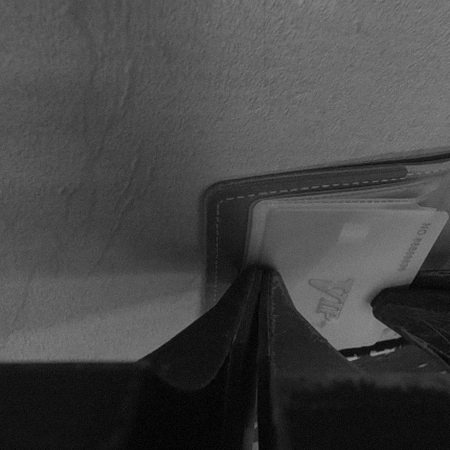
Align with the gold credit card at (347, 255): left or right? right
